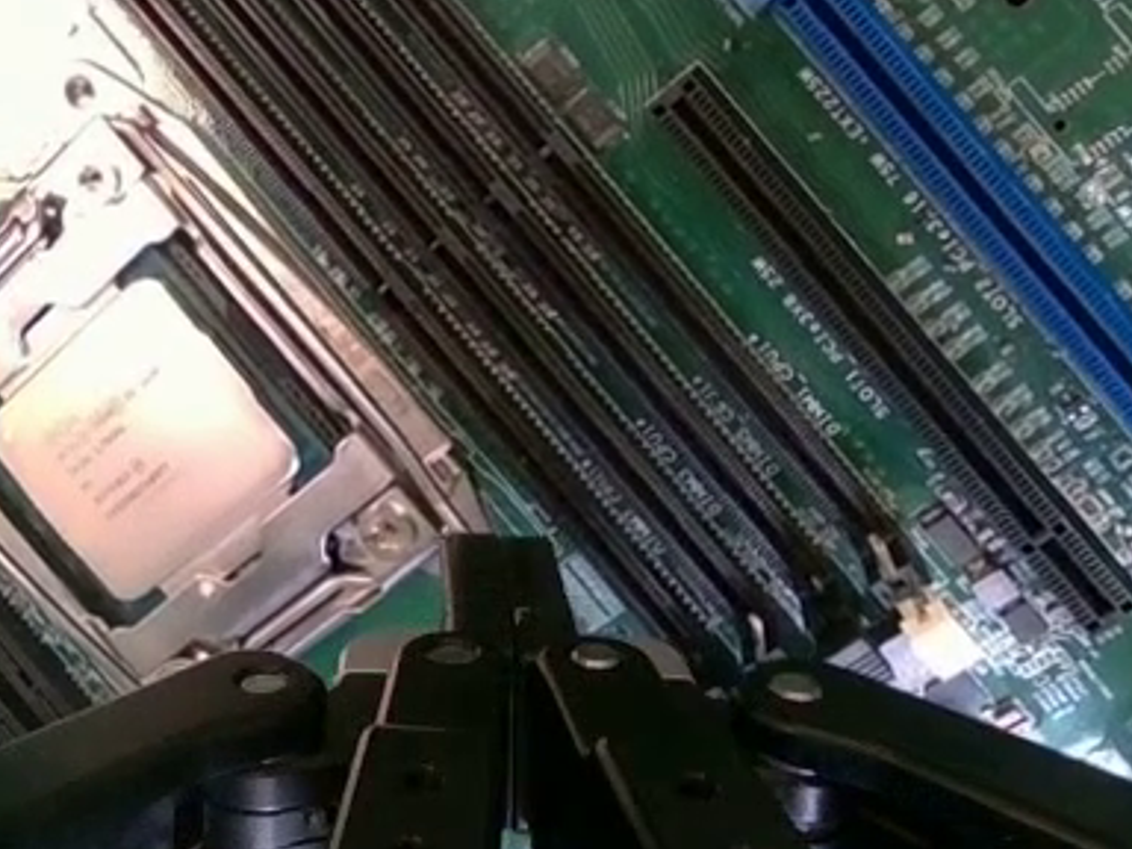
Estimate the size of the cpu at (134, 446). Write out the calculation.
True span ~ 3.9 cm
Opposite edges: (55, 355), (220, 544)
Span in pixels = sqrt((220 - 55)**2 + (544 - 355)**2) = 251 px
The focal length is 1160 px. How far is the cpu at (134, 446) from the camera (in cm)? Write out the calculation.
Depth = focal length * true span / span in pixels = 1160 * 3.9 / 251 = 18.0 cm
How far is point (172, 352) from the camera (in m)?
0.17
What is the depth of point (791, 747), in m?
0.10
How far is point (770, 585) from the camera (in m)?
0.16
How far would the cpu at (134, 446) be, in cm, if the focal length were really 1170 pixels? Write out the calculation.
Depth = focal length * true span / span in pixels = 1170 * 3.9 / 251 = 18.2 cm
